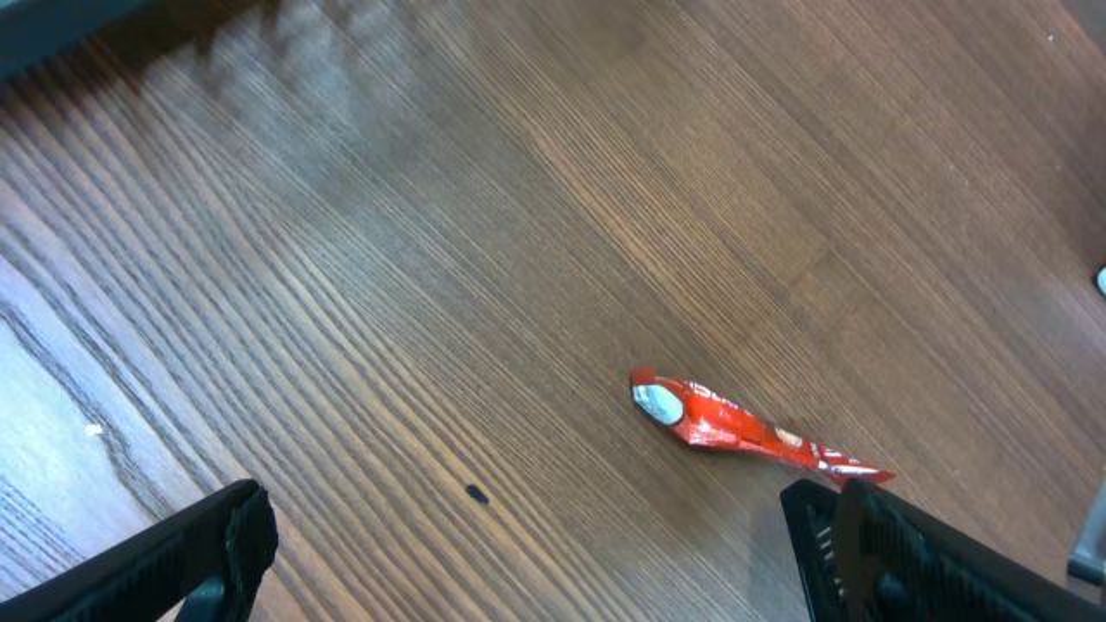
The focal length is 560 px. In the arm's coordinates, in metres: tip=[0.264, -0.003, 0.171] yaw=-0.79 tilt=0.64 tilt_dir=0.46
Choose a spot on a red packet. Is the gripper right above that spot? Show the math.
Red packet: at (700, 415)
Where the gripper would land: (464, 433)
Offset right in the image ~ 0.120 m
Offset up in the image ~ 0.009 m
Image right, in the arm's axes = (cos(yaw), sin(yaw)) = (cos(-0.79), sin(-0.79)) = (0.704, -0.710)
Image up, in the arm's axes = (-sin(yaw), cos(yaw)) = (0.710, 0.704)
Move = offset right * image right + offset up * image up = 0.120 * (0.704, -0.710) + 0.009 * (0.710, 0.704) = (0.091, -0.079) m
New position = tip + move = (0.264, -0.003) + (0.091, -0.079) = (0.355, -0.082) m
Length of the move = sqrt(0.091**2 + (-0.079)**2) = 0.121 m
Lined up (within 0.02 m)? 0.121 >= 0.02, so no
